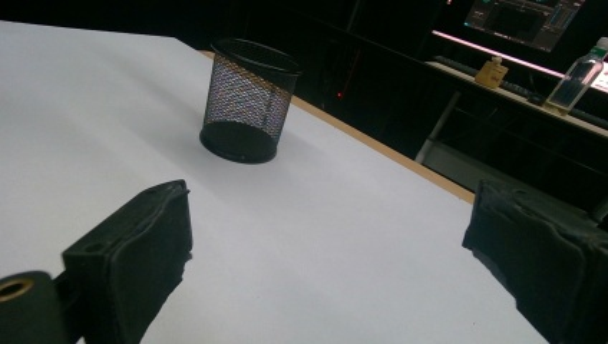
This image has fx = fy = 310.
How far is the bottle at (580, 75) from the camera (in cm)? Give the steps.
Physical size ≈ 8.0 cm
Edge pixels: (571, 68), (591, 84)
Size in the image = sqrt((591 - 571)^2 + (84 - 68)^2) = 26 px
Depth = focal length * physical size / size in the image = 310 * 8.0 / 26 = 95.4 cm
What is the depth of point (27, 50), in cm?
36.7
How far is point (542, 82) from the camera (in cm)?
131.4
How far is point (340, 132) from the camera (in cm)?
46.9
